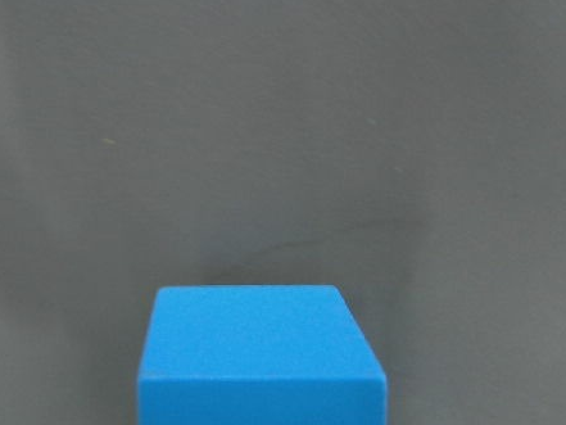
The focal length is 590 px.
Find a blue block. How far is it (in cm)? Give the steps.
Pixel: (249, 366)
Endpoints: (140, 366), (380, 366)
Size in pixels = 380 - 140 = 240 px
Real size ≈ 4.8 cm
Distance = focal length × real size / size in pixels = 590 × 4.8 / 240 = 11.8 cm
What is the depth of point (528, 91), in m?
0.17
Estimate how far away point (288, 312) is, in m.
0.14
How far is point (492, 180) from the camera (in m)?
0.18
